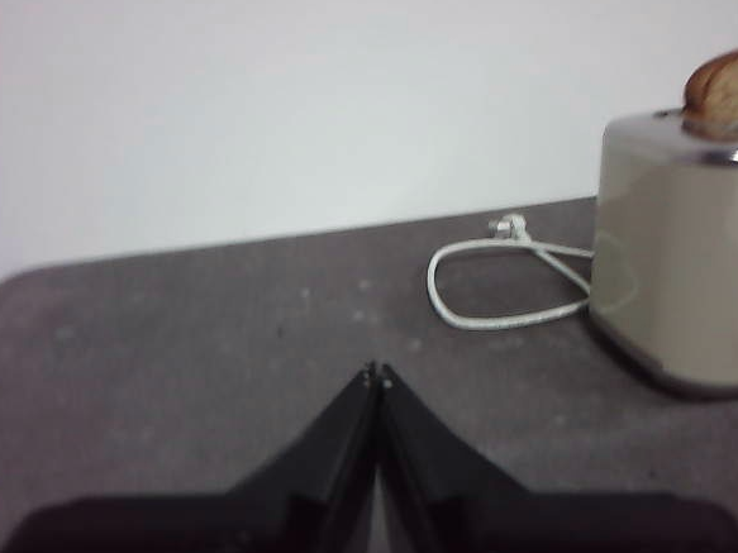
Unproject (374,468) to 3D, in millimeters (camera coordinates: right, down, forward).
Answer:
(1, 40, 120)

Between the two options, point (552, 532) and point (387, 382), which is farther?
point (387, 382)

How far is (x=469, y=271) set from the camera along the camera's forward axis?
25.17 inches

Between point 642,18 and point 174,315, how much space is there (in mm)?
713

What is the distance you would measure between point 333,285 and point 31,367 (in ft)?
0.967

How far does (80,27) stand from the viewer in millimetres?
657

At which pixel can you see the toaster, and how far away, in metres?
[684,267], 0.365 metres

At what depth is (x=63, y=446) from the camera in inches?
16.45

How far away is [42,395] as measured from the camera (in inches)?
18.88

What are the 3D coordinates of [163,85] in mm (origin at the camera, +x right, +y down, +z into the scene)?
(-248, -232, 699)

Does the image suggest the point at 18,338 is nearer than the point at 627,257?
No

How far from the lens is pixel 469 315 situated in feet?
1.794

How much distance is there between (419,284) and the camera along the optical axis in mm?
617

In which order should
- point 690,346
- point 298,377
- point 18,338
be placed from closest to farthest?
1. point 690,346
2. point 298,377
3. point 18,338

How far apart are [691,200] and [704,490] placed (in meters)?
0.170

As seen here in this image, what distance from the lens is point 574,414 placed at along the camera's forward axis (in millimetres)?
402

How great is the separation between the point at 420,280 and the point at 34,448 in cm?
38.1

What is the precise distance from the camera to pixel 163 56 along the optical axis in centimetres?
68.6
